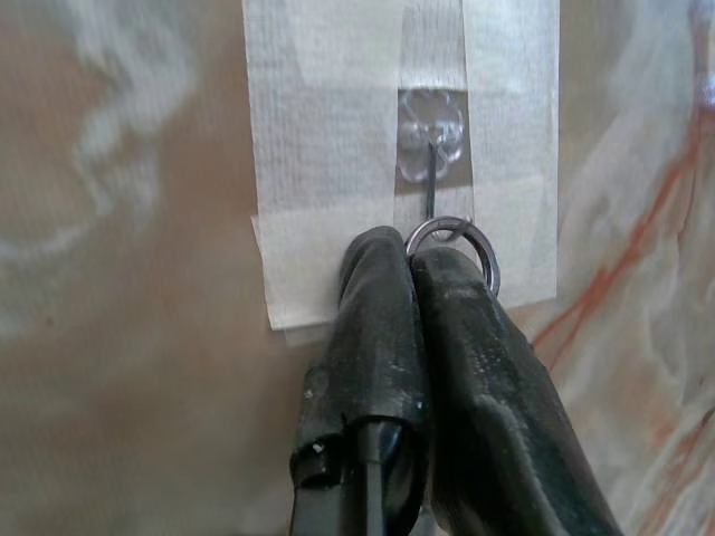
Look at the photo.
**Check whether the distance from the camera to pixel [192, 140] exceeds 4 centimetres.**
Yep

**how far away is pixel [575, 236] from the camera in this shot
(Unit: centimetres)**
15.3 centimetres

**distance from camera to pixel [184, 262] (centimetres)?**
9.3 centimetres

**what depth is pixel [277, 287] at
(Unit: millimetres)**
103 millimetres

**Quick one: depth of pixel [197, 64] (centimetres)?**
8.5 centimetres

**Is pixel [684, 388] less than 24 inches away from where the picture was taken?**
Yep

